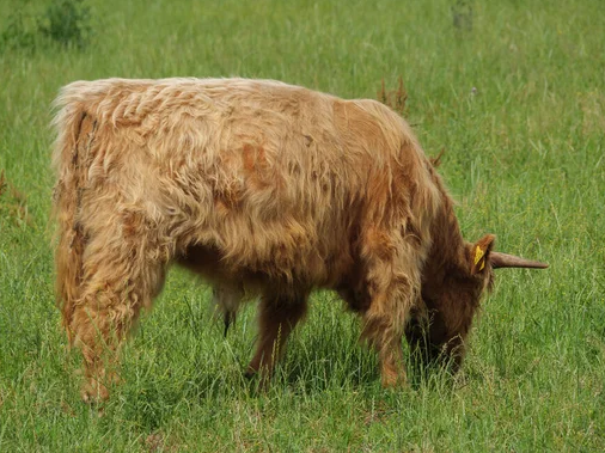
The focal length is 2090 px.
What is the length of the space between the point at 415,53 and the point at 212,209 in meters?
11.8

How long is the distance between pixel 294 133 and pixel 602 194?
5.73m

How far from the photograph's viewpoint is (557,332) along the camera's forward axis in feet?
38.5

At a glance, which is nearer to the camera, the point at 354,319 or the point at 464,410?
the point at 464,410

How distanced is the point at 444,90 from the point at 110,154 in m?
10.2

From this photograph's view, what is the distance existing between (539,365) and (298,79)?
9.81 metres

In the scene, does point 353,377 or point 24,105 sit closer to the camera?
point 353,377

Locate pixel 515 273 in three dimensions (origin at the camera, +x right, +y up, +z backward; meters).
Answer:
(1.38, -0.30, -13.54)

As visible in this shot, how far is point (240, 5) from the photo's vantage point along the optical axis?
2676cm

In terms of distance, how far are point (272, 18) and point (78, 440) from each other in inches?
641

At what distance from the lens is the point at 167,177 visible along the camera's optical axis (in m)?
9.50

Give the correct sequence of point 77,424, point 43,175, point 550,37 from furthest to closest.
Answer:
point 550,37 > point 43,175 > point 77,424

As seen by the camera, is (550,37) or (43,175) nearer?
(43,175)

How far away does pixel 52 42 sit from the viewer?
76.5ft

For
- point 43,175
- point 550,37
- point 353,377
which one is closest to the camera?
point 353,377

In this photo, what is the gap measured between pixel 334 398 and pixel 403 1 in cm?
1677

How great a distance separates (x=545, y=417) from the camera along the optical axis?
31.7 feet

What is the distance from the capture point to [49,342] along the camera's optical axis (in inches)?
434

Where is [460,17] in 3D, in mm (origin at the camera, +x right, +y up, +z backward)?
(1742, 2301, -23002)

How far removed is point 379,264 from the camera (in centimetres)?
1078

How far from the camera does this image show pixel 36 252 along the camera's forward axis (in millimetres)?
13907

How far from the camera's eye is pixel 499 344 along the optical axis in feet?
38.1

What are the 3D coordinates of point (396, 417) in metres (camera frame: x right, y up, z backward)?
(0.46, -0.95, -10.33)
